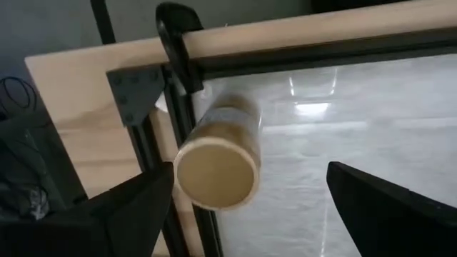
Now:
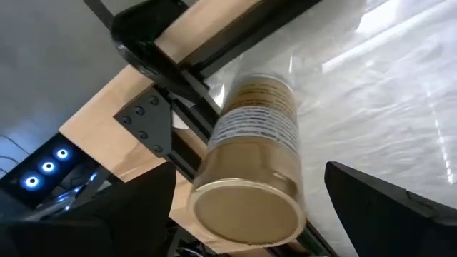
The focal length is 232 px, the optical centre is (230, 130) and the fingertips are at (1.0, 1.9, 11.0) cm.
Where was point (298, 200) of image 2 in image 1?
[259, 171]
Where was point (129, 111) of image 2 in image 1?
[124, 74]
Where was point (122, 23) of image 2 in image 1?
[168, 10]
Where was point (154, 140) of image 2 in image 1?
[131, 108]
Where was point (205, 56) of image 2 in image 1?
[212, 65]
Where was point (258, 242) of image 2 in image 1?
[211, 203]
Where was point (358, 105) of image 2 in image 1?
[294, 149]
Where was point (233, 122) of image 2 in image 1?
[227, 113]
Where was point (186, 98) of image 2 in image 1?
[183, 87]
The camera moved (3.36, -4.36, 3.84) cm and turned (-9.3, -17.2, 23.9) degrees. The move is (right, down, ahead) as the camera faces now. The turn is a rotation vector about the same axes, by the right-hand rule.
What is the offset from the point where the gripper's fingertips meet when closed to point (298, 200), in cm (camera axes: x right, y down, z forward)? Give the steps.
In image 1: (259, 171)
Lens distortion: small
Without the rotation = (259, 171) rotated by (9.3, 17.2, -23.9) degrees = (340, 104)
Parallax in y = 104 - 200 = -96 px
Pixels from centre = 104 - 130 = -26 px
Depth = (focal length * move down - pixels from centre * move ahead) / parallax = (232 * (-4.36) - (-26) * 3.84) / (-96) = (-1011.52 - (-99.84)) / (-96) = -911.68 / (-96) = 9.5 cm
Right of the camera = (x - centre x) * depth / focal length = (298 - 230) * 9.5 / 232 = 2.8 cm
Down from the camera = (y - centre y) * depth / focal length = (200 - 130) * 9.5 / 232 = 2.9 cm
From the fingertips = (right, down, depth) - fingertips = (2.8, 2.9, 9.5) - (1.0, 1.9, 11.0) = (1.8, 1.0, -1.5) cm
Would closing now pinch that exact spot? yes
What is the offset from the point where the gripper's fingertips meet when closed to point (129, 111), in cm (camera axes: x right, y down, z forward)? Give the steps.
In image 1: (124, 74)
Lens distortion: small
Without the rotation = (124, 74) rotated by (9.3, 17.2, -23.9) degrees = (176, 73)
Parallax in x = 176 - 129 = 47 px
Pixels from centre = 176 - 230 = -54 px
Depth = (focal length * move right - pixels from centre * move ahead) / parallax = (232 * 3.36 - (-54) * 3.84) / 47 = (779.52 - (-207.36)) / 47 = 986.88 / 47 = 21.0 cm
Right of the camera = (x - centre x) * depth / focal length = (129 - 230) * 21.0 / 232 = -9.1 cm
Down from the camera = (y - centre y) * depth / focal length = (111 - 130) * 21.0 / 232 = -1.7 cm
From the fingertips = (right, down, depth) - fingertips = (-9.1, -1.7, 21.0) - (1.0, 1.9, 11.0) = (-10.1, -3.6, 10.0) cm
Would closing now pinch that exact spot? no
